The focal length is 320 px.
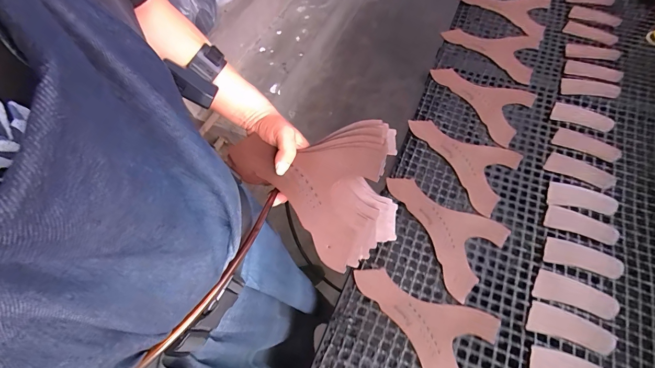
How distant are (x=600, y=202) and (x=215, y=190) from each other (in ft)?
2.200

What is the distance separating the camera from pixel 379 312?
0.511 meters

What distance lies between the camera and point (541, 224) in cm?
56.9

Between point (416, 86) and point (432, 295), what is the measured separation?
4.397ft

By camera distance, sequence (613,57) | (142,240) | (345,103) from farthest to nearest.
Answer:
(345,103) → (613,57) → (142,240)

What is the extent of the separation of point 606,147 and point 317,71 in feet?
4.326

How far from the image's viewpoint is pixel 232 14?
1442mm

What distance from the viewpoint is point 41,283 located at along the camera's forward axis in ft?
0.514

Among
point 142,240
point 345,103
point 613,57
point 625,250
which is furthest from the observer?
point 345,103

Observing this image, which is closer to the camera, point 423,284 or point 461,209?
point 423,284

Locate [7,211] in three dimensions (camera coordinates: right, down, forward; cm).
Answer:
(-9.2, 0.8, 9.2)

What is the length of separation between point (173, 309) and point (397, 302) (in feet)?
1.187

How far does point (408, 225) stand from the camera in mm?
584

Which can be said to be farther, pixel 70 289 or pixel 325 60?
pixel 325 60

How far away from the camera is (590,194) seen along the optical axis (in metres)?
0.591

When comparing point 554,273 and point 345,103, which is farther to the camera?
point 345,103

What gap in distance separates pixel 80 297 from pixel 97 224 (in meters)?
0.075

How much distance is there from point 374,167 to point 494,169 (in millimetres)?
346

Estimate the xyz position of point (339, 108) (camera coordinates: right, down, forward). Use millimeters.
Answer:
(61, -378, 1602)

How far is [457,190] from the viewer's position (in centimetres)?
61.3

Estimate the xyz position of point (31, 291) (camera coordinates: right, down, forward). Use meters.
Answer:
(-0.139, 0.051, 0.151)

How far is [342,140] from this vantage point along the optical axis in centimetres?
42.3

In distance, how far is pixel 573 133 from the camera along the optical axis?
66.3 cm
